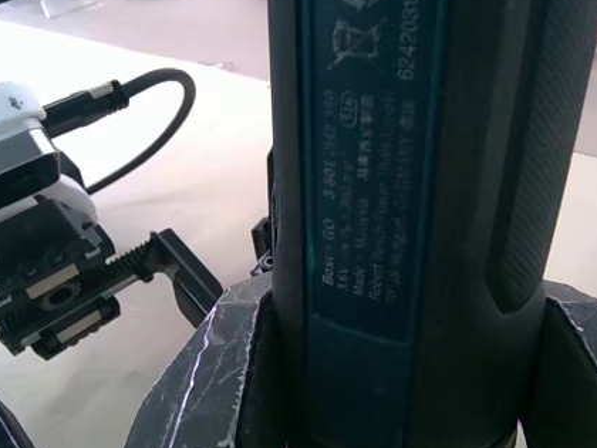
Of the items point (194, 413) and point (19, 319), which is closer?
point (194, 413)

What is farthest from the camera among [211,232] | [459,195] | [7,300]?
[211,232]

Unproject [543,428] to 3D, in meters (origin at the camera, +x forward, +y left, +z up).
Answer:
(0.075, -0.034, -0.029)

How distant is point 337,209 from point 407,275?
0.011m

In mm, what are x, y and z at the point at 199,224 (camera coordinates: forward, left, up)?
(328, 56, 0)

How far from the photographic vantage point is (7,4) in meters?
0.689

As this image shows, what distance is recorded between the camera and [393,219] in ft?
0.197

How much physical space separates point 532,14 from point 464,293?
30 millimetres

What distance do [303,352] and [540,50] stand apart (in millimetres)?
46

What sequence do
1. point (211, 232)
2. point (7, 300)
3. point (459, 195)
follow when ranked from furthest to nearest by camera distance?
point (211, 232), point (7, 300), point (459, 195)

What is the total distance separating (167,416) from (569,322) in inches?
2.01

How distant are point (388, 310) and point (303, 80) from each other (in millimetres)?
28

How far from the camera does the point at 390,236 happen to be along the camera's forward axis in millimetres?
61

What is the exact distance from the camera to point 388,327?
0.214ft

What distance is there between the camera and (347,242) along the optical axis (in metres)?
0.063

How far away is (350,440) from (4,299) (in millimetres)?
170

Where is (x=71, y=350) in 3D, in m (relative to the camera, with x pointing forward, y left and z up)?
(0.268, 0.104, -0.059)

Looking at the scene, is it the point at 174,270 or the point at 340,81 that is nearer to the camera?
the point at 340,81

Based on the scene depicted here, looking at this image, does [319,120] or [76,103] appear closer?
[319,120]

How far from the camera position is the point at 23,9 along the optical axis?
2.219 feet

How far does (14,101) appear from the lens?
20.2 cm

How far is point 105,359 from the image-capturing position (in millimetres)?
262

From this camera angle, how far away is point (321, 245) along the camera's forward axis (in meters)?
0.065
